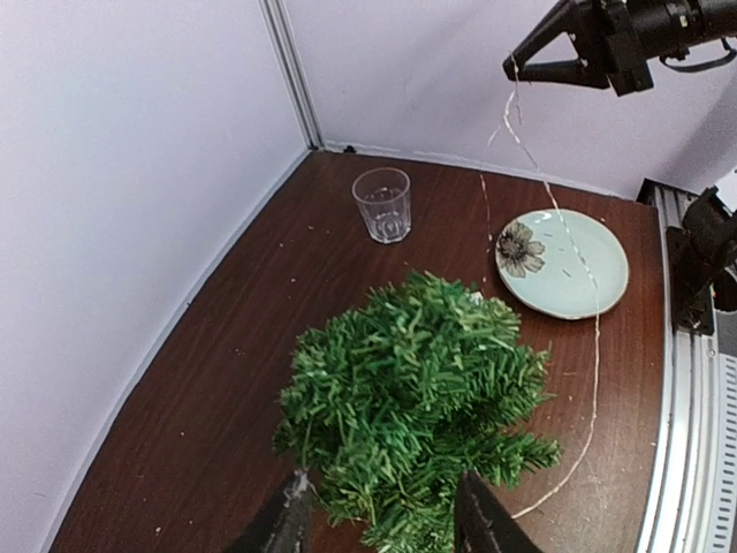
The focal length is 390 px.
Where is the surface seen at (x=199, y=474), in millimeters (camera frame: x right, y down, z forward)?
(-227, 236, 420)

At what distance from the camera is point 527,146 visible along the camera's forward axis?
2.144 feet

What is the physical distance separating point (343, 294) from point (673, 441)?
18.87 inches

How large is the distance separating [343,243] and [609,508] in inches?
20.58

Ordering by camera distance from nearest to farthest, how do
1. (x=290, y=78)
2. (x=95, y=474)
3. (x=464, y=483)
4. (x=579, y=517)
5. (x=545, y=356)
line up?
(x=464, y=483) < (x=545, y=356) < (x=579, y=517) < (x=95, y=474) < (x=290, y=78)

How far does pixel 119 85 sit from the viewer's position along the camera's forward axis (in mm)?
410

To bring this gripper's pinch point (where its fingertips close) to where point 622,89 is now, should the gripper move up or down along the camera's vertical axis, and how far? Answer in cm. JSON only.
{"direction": "up", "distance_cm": 18.6}

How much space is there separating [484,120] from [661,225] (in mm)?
367

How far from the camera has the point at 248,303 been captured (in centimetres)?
57.4

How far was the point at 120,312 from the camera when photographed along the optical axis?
507 millimetres

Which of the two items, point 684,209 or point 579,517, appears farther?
point 684,209

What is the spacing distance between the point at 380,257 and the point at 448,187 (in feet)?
0.629

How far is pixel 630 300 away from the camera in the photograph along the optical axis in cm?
46.1

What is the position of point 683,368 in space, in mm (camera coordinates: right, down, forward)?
(392, 102, 386)

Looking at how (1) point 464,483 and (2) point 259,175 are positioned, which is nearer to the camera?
(1) point 464,483

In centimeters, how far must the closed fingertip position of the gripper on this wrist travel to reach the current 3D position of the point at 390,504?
10.1

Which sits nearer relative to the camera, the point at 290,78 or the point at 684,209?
the point at 684,209

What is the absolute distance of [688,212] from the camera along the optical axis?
1.293 ft

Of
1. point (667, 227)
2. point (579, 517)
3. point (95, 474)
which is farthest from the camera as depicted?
point (667, 227)

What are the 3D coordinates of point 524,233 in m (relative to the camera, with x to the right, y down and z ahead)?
(0.218, -0.082, 0.548)

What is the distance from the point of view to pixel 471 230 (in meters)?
0.584

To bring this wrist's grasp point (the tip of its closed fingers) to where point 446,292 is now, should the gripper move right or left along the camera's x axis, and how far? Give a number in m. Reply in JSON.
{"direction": "right", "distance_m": 0.043}

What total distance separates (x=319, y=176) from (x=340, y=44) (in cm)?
26.6

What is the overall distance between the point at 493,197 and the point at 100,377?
702 mm

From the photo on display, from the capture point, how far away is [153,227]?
0.536 metres

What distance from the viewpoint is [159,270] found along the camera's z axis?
1.855 feet

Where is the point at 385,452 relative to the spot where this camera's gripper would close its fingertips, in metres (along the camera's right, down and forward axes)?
(0.002, 0.018, 0.065)
